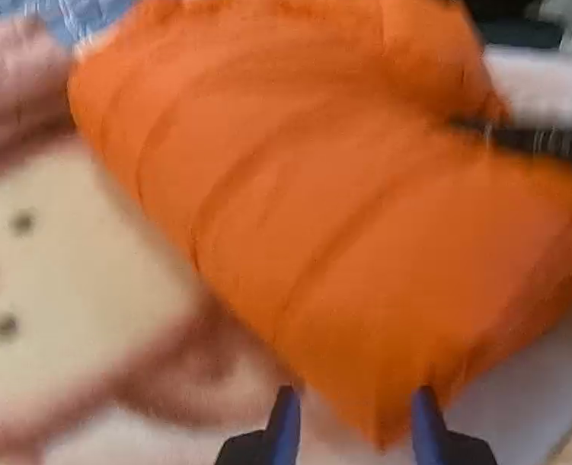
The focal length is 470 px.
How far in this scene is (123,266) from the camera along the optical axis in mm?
242

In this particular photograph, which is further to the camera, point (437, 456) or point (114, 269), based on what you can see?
point (114, 269)

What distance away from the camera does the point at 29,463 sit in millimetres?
162

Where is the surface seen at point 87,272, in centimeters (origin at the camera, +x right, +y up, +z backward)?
(-10.9, -2.0, -24.0)

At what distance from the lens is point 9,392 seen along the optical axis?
0.185 m

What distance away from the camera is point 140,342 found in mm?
205

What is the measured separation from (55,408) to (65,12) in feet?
3.119

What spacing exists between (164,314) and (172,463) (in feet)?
0.246

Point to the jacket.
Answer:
(336,193)

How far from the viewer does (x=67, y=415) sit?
0.178 meters

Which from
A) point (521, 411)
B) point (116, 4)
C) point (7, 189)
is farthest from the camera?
point (116, 4)

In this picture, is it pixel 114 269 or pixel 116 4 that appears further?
pixel 116 4

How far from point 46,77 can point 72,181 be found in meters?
0.112

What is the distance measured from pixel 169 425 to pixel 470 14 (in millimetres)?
511

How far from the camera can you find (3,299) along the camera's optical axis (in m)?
0.228

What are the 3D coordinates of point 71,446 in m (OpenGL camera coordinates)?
(-0.092, -0.085, -0.166)

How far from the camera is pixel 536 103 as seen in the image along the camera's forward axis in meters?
0.336

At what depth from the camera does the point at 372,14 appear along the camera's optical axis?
273mm
